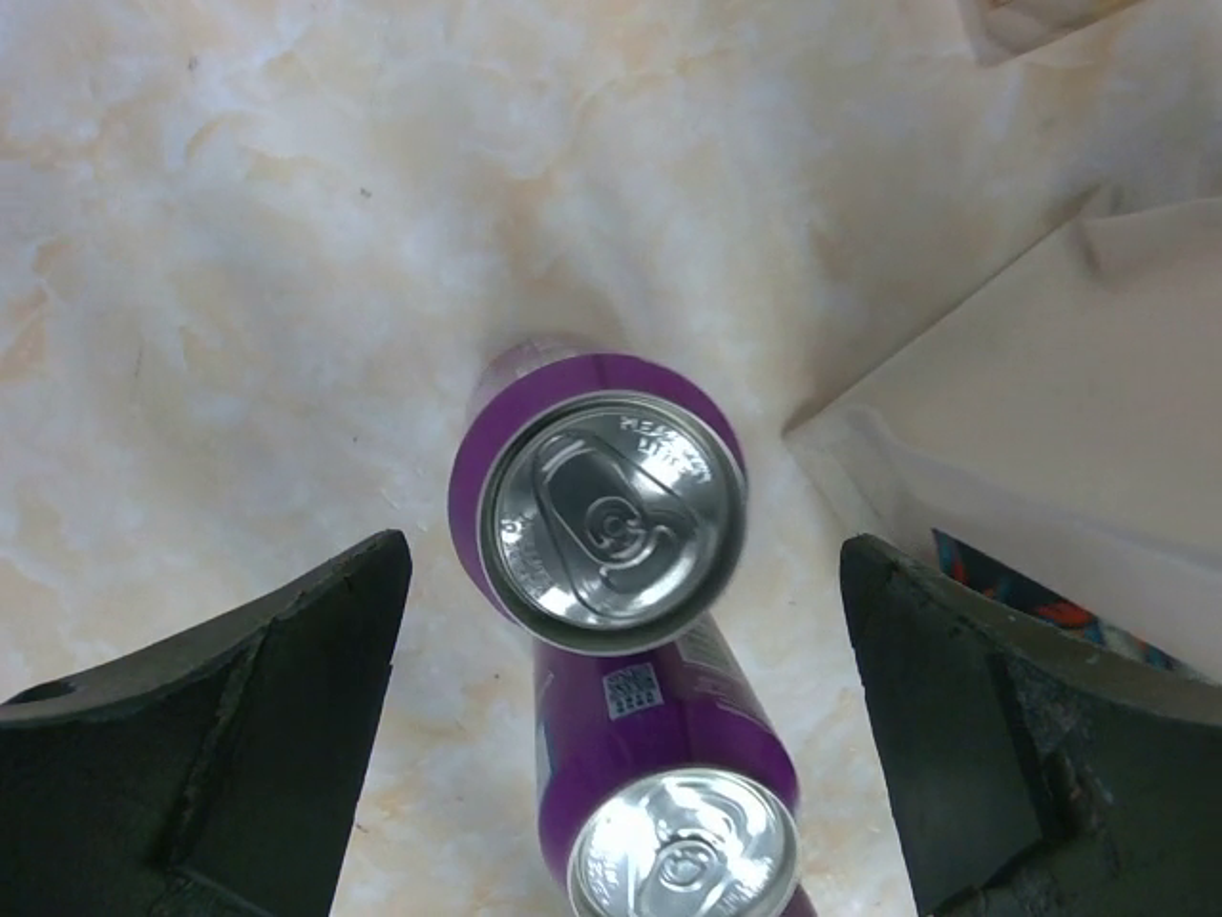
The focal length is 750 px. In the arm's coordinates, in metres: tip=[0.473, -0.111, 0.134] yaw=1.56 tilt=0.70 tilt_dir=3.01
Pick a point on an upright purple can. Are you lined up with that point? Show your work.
Upright purple can: at (608, 505)
Spot straight below the gripper: (625, 554)
Offset right in the picture: about -0.003 m
Offset up in the picture: about 0.011 m
Picture right, in the arm's axes = (cos(yaw), sin(yaw)) = (cos(1.56), sin(1.56)) = (0.011, 1.000)
Picture up, in the arm's axes = (-sin(yaw), cos(yaw)) = (-1.000, 0.011)
Move = offset right * picture right + offset up * picture up = -0.003 * (0.011, 1.000) + 0.011 * (-1.000, 0.011) = (-0.011, -0.003) m
Goal = tip + move = (0.473, -0.111) + (-0.011, -0.003) = (0.462, -0.114) m
Length of the move = sqrt((-0.011)^2 + (-0.003)^2) = 0.011 m
Lined up (within 0.02 m)? 0.011 < 0.02, so yes
